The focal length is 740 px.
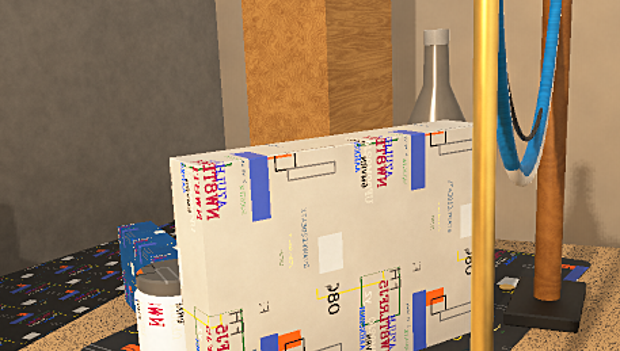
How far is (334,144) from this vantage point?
2.073 feet

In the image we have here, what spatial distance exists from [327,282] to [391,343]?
10.3 centimetres

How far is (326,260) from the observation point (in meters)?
0.63

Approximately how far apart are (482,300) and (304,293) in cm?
22.5

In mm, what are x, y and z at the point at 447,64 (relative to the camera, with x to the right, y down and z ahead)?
(160, -130, 872)

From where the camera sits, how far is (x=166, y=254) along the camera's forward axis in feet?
2.44

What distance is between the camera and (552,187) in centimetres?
76.2

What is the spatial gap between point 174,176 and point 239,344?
14.7 centimetres

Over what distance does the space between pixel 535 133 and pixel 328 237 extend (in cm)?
19.2

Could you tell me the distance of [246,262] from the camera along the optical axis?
59.0 centimetres

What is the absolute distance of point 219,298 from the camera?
581 mm

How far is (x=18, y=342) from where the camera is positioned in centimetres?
235.4

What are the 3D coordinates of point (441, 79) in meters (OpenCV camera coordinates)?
(0.154, -0.112, 0.871)

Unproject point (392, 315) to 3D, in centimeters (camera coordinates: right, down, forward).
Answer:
(7.7, 13.1, 68.6)

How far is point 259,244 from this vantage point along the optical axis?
59.5 centimetres

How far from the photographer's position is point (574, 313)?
74.8 cm
